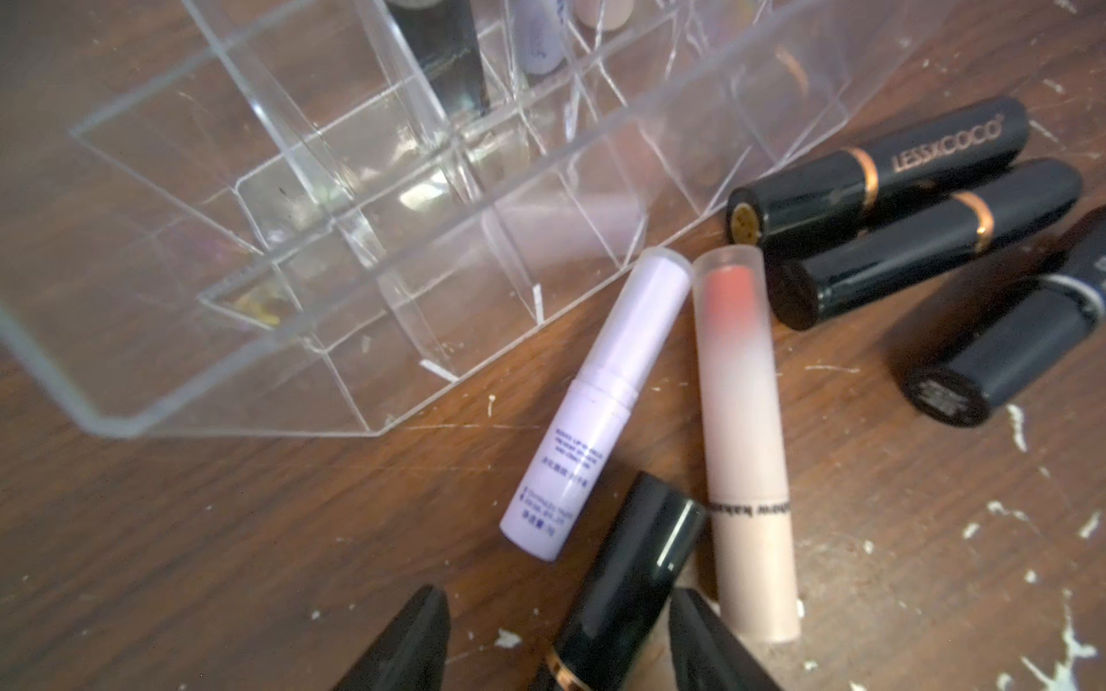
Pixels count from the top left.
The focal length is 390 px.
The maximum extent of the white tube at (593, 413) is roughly 3 in.
